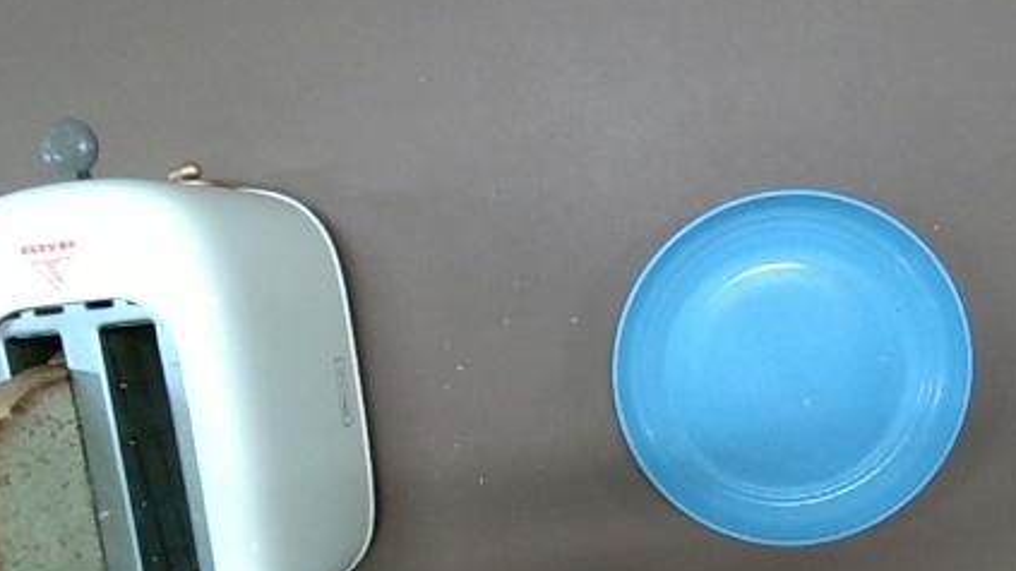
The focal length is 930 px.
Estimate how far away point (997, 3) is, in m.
0.510
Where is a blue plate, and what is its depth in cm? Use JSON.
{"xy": [791, 351], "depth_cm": 53.3}
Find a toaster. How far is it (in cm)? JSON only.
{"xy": [188, 296], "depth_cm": 38.6}
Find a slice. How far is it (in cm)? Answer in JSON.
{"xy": [8, 507], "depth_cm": 34.1}
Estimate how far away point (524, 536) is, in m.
0.559
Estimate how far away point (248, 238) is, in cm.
42.7
